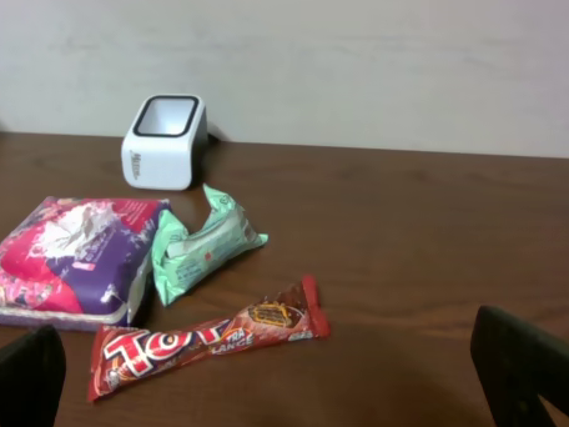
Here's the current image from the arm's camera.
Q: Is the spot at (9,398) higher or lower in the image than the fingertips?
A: lower
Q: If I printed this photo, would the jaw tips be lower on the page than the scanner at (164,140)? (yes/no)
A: yes
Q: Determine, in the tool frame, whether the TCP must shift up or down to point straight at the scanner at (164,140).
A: down
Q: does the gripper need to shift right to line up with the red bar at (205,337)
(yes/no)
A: no
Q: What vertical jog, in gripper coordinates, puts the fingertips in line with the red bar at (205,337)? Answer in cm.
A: down: 12.9 cm
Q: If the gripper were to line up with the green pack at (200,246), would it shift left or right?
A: left
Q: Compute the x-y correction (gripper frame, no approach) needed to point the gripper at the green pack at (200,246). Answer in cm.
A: left: 4.8 cm, then down: 9.8 cm
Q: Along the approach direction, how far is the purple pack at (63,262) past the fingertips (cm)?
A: approx. 17.7 cm
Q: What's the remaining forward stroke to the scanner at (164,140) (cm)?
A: approx. 39.1 cm
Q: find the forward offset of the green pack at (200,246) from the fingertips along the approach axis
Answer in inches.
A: approx. 8.5 in
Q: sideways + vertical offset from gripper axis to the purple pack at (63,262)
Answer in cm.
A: left: 14.3 cm, then down: 9.0 cm
